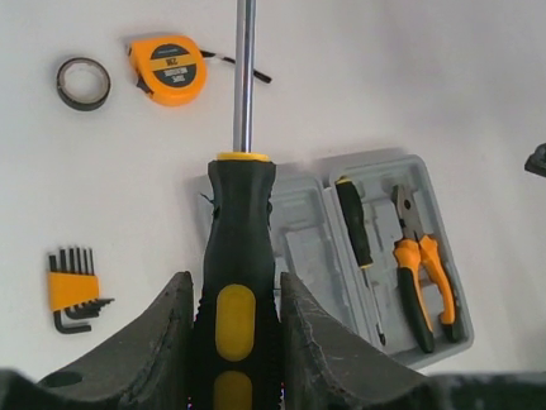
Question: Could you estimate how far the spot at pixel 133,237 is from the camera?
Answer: around 15.5 in

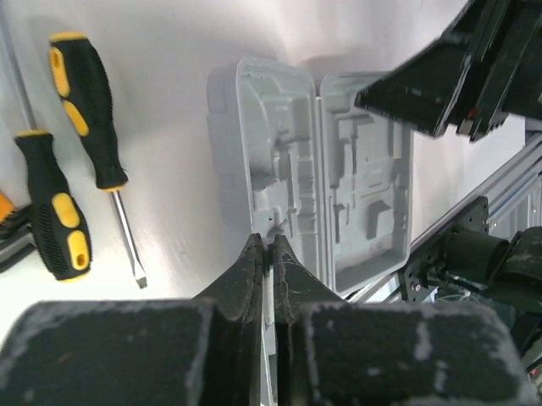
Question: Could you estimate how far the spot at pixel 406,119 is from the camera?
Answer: around 9.5 in

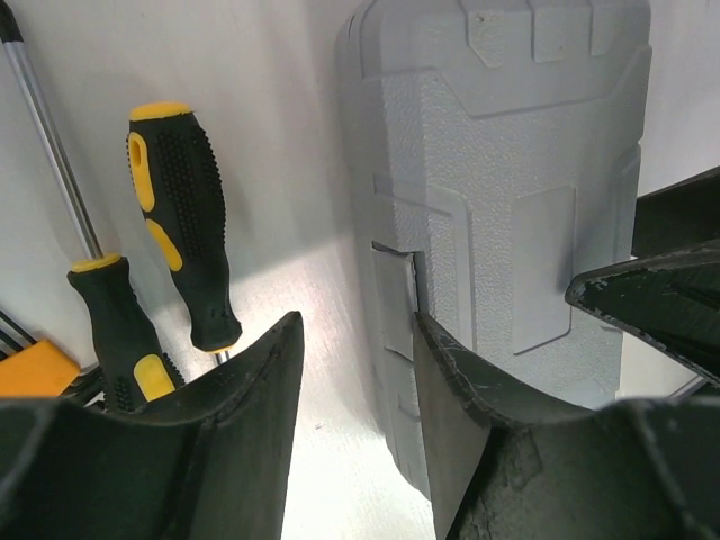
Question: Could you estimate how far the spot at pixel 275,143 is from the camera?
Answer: around 6.2 in

